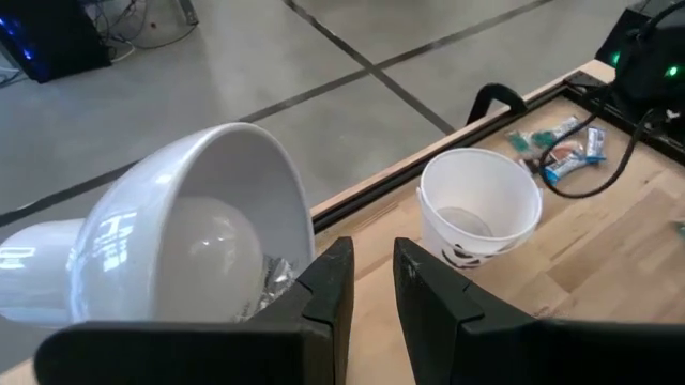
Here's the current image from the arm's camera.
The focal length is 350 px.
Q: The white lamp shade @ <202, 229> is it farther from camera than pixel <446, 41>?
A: No
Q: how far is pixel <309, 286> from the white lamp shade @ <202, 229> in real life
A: 9.4 centimetres
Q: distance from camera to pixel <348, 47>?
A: 256.6 centimetres
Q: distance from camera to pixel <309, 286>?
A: 7.2 centimetres
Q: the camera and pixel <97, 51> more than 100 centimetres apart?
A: Yes
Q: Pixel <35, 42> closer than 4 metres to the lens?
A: Yes
